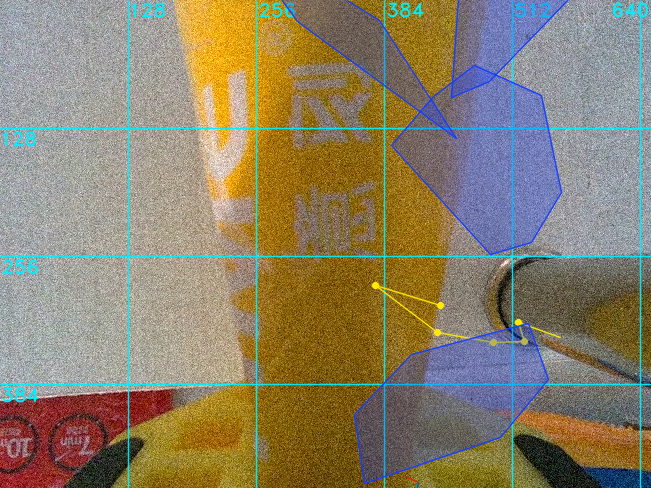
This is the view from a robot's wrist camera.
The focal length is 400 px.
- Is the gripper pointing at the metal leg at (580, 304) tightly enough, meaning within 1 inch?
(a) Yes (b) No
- (b)
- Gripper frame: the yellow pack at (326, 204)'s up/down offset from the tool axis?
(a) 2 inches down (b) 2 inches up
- (b)
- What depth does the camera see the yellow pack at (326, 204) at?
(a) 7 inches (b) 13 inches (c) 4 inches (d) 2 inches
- (d)
